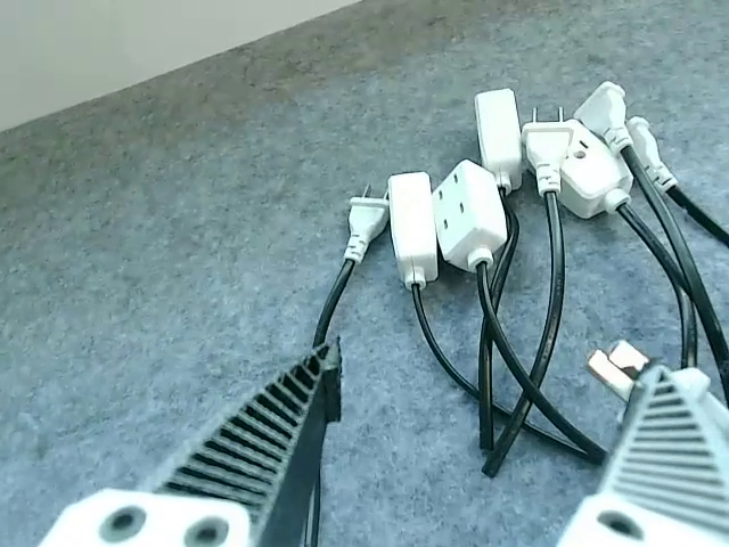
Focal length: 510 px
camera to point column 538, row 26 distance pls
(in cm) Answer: 31.9
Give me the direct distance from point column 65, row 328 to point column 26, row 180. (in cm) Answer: 14.1
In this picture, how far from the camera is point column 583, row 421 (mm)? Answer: 198
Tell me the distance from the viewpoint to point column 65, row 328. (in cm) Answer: 28.1
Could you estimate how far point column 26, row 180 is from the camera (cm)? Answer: 35.7
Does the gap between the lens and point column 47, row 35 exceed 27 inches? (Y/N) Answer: N.
